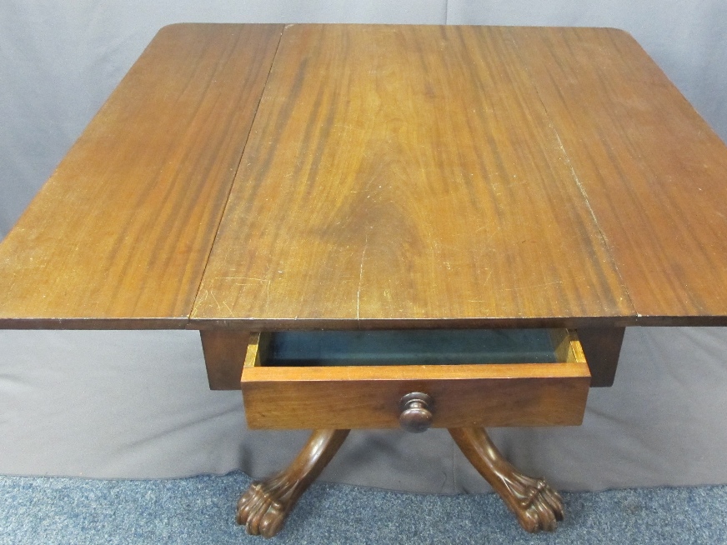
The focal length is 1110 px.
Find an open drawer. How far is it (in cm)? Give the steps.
Pixel: (416, 372)
Endpoints: (241, 379), (589, 379)
Apparent size = 589 − 241 = 348 px
True size ≈ 41.2 cm
Distance = focal length × true size / apparent size = 1110 × 41.2 / 348 = 131.4 cm
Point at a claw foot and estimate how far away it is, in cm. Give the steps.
Pixel: (511, 482)
Endpoints: (452, 427), (555, 525)
Apparent size = √((555 − 452)² + (525 − 427)²) = 142 px
True size ≈ 23.9 cm
Distance = focal length × true size / apparent size = 1110 × 23.9 / 142 = 186.8 cm
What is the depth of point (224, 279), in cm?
129.8
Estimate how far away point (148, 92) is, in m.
1.694
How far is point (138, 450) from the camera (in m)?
2.001
